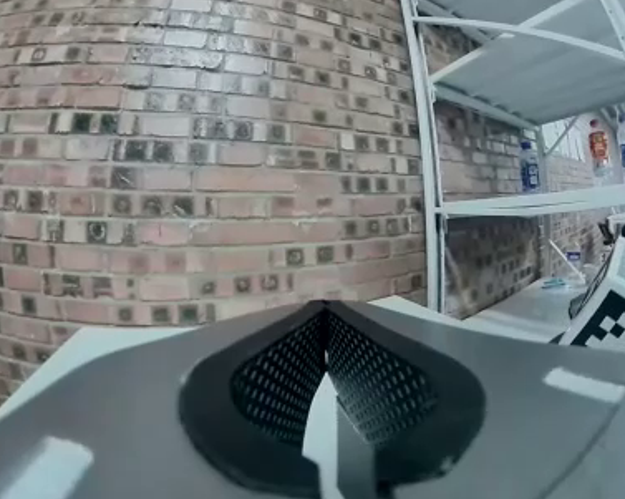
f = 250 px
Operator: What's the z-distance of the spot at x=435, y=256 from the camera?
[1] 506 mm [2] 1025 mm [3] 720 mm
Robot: [3] 720 mm
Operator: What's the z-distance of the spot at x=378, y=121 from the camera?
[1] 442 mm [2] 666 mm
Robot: [2] 666 mm
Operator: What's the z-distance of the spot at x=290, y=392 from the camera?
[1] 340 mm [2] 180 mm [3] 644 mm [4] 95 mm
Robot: [4] 95 mm
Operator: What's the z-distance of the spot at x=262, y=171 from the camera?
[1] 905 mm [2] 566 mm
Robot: [2] 566 mm
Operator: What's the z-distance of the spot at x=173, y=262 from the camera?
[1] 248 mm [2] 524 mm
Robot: [2] 524 mm
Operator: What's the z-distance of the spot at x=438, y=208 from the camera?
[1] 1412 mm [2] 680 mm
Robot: [2] 680 mm
